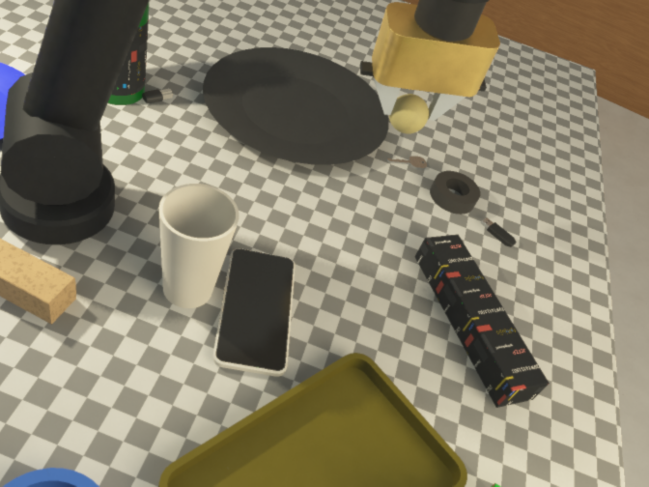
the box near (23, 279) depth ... 556 mm
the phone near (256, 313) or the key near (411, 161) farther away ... the key
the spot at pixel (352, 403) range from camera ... 594 mm
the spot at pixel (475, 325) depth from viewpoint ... 654 mm
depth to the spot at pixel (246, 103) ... 861 mm
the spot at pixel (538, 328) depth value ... 723 mm
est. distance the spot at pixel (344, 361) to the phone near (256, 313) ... 99 mm
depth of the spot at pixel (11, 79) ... 763 mm
